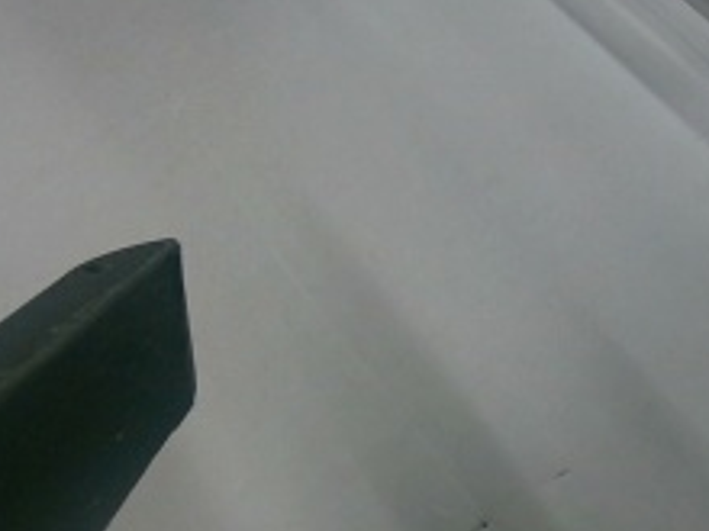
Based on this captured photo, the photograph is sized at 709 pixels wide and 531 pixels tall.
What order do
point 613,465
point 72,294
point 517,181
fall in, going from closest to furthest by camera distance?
point 72,294 → point 613,465 → point 517,181

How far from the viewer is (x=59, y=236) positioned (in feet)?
0.569

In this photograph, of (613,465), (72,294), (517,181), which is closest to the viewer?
(72,294)

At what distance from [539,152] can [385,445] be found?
7.2 centimetres

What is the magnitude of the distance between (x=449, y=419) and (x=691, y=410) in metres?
0.047

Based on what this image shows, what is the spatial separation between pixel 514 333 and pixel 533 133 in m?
0.047

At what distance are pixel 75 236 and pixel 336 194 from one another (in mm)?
62

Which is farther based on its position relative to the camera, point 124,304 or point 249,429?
point 249,429

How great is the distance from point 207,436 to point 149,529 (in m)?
0.020

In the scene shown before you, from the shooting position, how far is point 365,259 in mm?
154

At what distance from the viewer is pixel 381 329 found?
0.486 ft

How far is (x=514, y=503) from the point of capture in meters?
0.131

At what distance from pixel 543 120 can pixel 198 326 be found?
8.9 cm

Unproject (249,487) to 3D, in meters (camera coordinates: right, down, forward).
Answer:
(-0.020, 0.043, 0.143)

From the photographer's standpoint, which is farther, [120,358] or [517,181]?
[517,181]

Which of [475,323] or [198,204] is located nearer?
[475,323]

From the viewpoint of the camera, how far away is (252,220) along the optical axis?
0.164 metres

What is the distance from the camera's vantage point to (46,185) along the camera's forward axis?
0.588 ft

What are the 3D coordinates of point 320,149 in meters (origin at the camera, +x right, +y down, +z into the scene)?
(-0.007, -0.027, 0.166)

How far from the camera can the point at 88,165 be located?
0.179 metres

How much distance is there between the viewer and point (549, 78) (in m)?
0.160

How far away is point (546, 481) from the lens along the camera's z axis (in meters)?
0.131

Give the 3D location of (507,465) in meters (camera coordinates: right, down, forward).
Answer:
(0.029, 0.038, 0.133)
